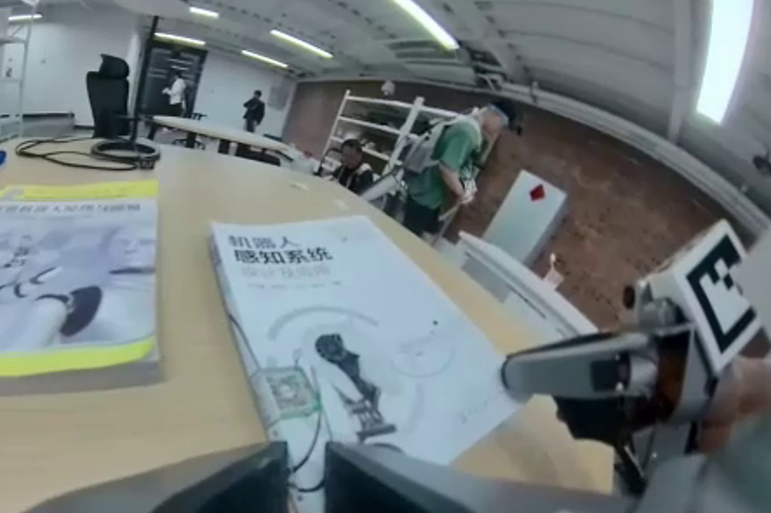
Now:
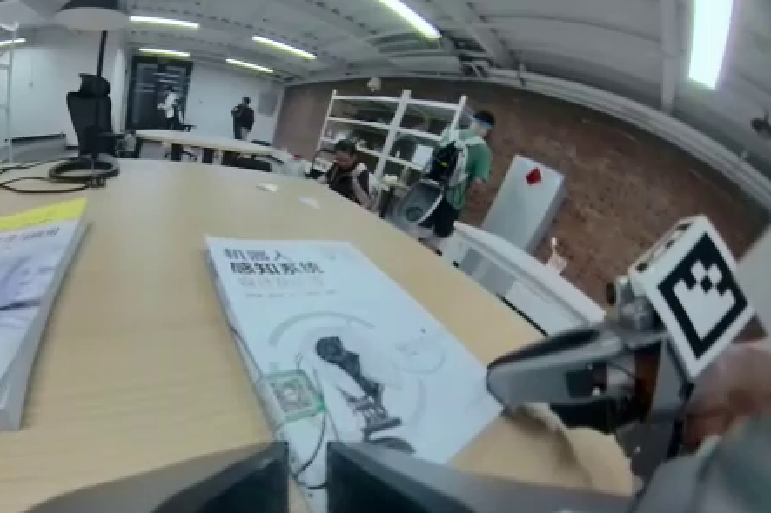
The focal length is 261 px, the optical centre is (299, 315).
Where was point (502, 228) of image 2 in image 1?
[501, 241]
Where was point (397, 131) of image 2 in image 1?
[407, 136]
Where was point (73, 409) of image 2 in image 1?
[208, 365]
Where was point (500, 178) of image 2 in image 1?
[504, 191]
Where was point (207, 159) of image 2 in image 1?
[223, 150]
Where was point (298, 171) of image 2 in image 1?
[307, 169]
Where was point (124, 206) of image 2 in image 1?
[180, 190]
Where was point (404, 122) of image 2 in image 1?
[415, 128]
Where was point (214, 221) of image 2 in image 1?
[267, 214]
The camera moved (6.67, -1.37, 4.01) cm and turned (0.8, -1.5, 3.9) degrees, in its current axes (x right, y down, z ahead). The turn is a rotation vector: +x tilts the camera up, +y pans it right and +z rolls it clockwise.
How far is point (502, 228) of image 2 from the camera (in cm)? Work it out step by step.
In image 1: (501, 241)
Lens distortion: too large to triangulate
Depth by eye ≈ 215.4 cm
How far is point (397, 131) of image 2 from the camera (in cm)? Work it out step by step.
In image 1: (407, 136)
Lens distortion: too large to triangulate
Depth by eye ≈ 308.5 cm
